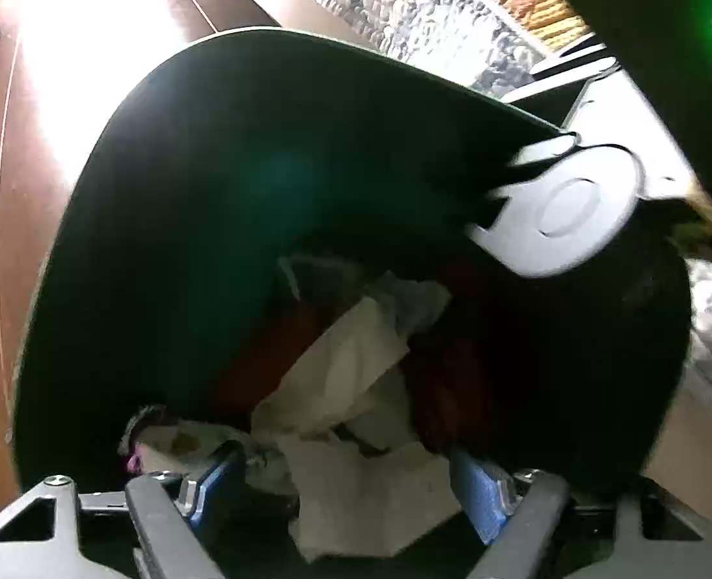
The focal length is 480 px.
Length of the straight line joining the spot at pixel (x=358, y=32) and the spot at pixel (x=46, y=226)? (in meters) 0.410
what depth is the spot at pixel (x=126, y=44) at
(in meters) 0.772
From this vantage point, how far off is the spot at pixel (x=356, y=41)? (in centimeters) 41.7
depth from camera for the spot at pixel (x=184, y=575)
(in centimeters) 5.8
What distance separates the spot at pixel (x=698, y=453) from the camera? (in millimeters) 230
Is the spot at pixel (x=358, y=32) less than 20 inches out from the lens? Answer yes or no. Yes
